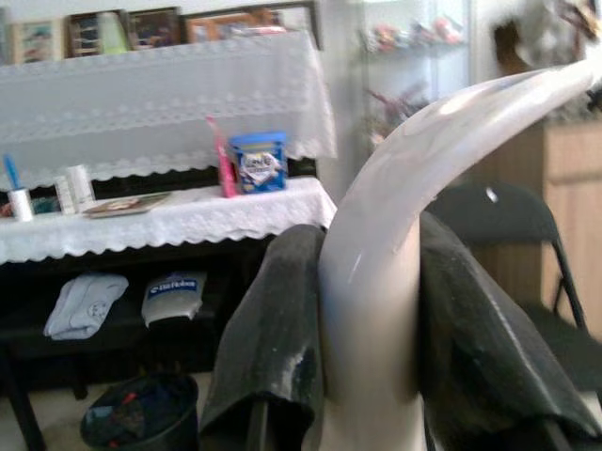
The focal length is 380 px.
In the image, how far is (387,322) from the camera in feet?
0.214

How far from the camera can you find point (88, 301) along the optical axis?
1022mm

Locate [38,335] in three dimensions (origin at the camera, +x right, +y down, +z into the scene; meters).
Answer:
(-0.696, 0.308, 1.009)

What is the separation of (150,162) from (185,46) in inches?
14.63

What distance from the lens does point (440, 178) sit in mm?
61

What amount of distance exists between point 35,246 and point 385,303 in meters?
1.185

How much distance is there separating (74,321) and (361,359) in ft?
3.603

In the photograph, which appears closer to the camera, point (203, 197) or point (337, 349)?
point (337, 349)

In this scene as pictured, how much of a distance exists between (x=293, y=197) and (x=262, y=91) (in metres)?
0.399

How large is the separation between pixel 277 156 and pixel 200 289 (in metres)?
0.431

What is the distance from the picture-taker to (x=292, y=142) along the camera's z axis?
1.188 metres

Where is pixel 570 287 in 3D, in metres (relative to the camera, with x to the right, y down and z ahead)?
(0.610, 0.155, 0.859)

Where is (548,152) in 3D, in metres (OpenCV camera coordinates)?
(0.682, -0.185, 1.046)

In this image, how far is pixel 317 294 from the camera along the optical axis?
6.9 centimetres

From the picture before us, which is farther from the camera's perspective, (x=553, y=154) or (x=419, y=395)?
(x=553, y=154)

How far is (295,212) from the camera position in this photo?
3.253 ft

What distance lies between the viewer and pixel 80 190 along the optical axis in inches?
43.63

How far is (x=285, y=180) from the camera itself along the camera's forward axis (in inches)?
42.07

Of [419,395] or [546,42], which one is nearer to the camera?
[419,395]

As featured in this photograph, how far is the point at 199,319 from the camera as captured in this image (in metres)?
1.000

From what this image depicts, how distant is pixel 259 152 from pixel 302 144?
204mm
